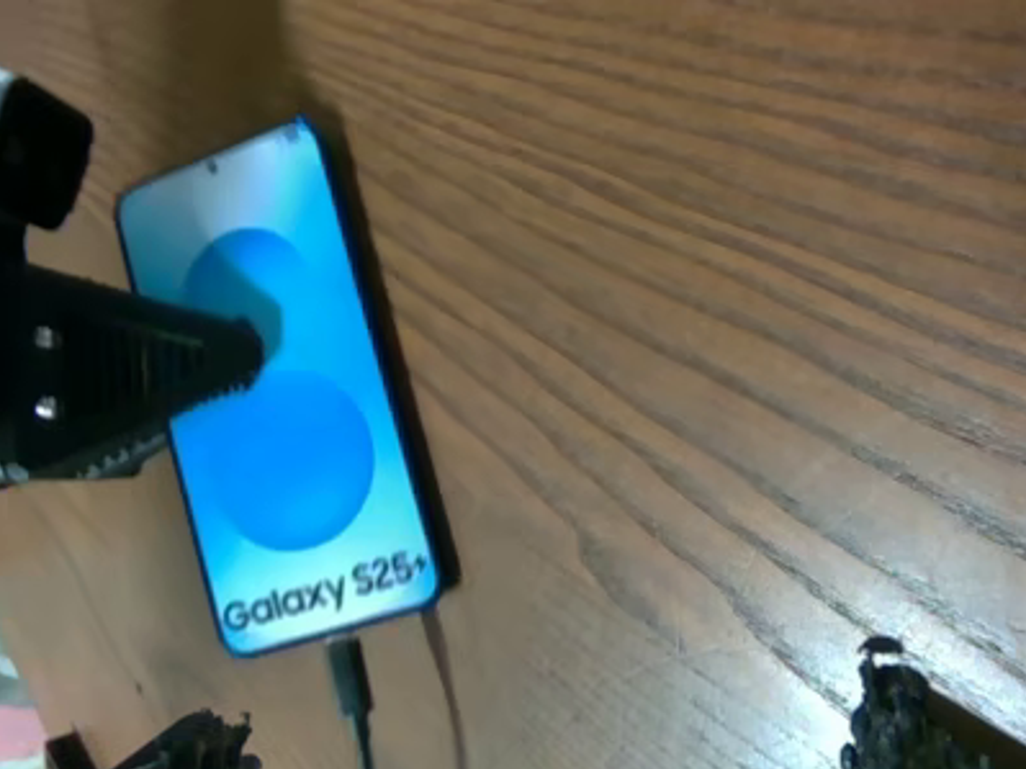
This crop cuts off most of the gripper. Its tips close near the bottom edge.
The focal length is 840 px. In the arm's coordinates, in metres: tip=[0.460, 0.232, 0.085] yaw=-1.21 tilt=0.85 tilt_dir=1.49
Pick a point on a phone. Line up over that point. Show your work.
Phone: at (320, 525)
Where the gripper would land: (861, 609)
Gap right in the picture ~ -0.162 m
Gap up in the picture ~ -0.003 m
Picture right, in the arm's axes = (cos(yaw), sin(yaw)) = (cos(-1.21), sin(-1.21)) = (0.353, -0.936)
Picture up, in the arm's axes = (-sin(yaw), cos(yaw)) = (0.936, 0.353)
Move = gap right * picture right + gap up * picture up = -0.162 * (0.353, -0.936) + (-0.003) * (0.936, 0.353) = (-0.060, 0.151) m
Target = tip + move = (0.460, 0.232) + (-0.060, 0.151) = (0.400, 0.383) m
Distance to move = sqrt((-0.060)**2 + 0.151**2) = 0.162 m
Lined up to begin with (within 0.02 m)? 0.162 >= 0.02, so no
